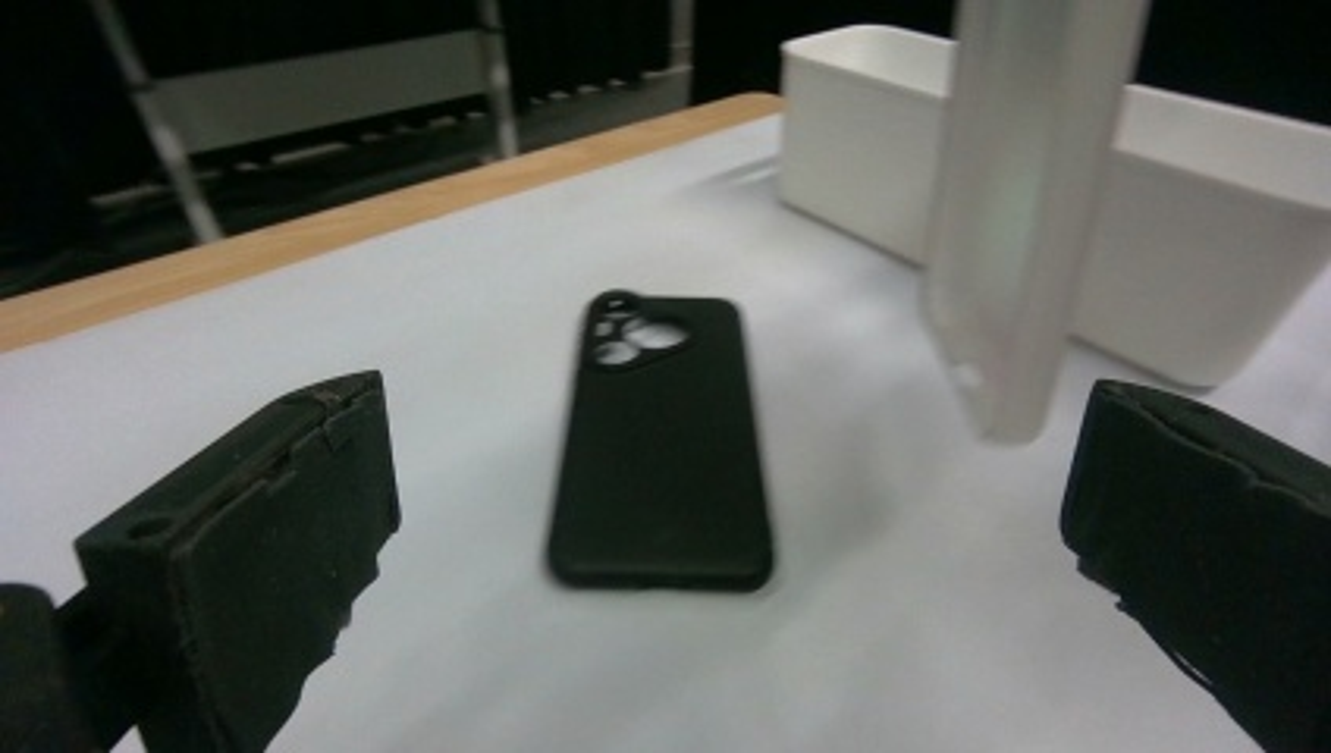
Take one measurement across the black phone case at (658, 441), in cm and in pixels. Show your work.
True size: about 7.4 cm
Opposite edges: (566, 439), (757, 444)
Size in pixels = sqrt((757 - 566)^2 + (444 - 439)^2) = 191 px
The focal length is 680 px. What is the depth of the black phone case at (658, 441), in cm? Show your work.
Depth = focal length * true size / size in pixels = 680 * 7.4 / 191 = 26.3 cm
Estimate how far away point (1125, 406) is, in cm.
8.1
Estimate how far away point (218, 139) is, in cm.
144.3
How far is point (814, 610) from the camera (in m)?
0.222
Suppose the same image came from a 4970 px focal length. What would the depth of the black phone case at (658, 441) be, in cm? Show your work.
Depth = focal length * true size / size in pixels = 4970 * 7.4 / 191 = 192.6 cm
